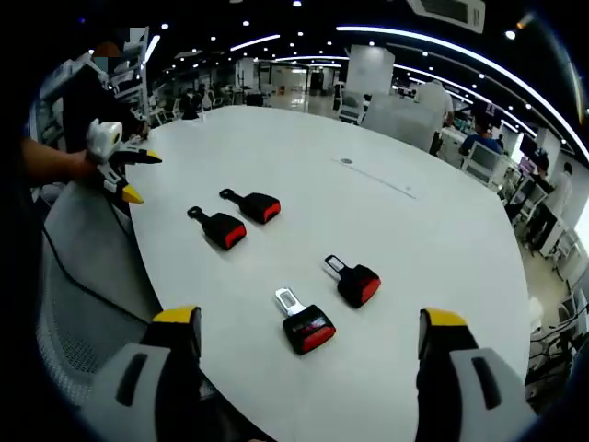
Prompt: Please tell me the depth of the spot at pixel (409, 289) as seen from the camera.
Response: roughly 256 millimetres

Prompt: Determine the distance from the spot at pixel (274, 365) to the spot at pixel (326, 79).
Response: roughly 6442 millimetres

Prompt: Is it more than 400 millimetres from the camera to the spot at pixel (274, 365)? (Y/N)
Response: N

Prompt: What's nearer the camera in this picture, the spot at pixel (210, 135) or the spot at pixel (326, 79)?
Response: the spot at pixel (210, 135)

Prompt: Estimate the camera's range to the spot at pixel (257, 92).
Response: roughly 4554 millimetres

